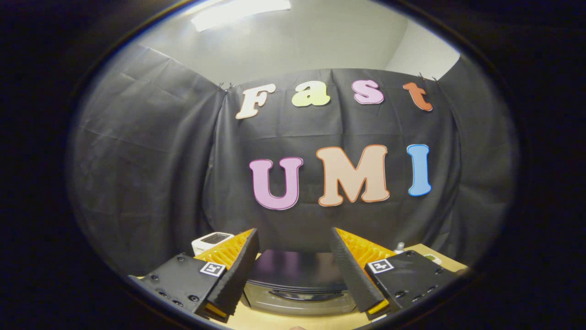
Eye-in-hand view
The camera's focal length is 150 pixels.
Q: camera to the small square black-and-white marker at [213, 268] distance pls
Report lengths in meters. Tell me briefly.
A: The camera is 0.060 metres from the small square black-and-white marker at [213, 268].
Q: Now determine: pixel [349, 215] or pixel [211, 83], which is farther from the camera? Tell me briefly.
A: Probably pixel [211, 83].
Q: I want to know how far pixel [418, 152] is from the camera. Report lengths in meters. Tell me briefly.
A: Roughly 0.606 metres.
Q: Which is closer to where the photo was taken from, pixel [371, 229] or pixel [312, 119]? Tell me briefly.
A: I'd say pixel [371, 229].
Q: how far away is pixel [415, 133] from the camera in this shot
Report lengths in meters. Tell me briefly.
A: It's about 0.622 metres away.
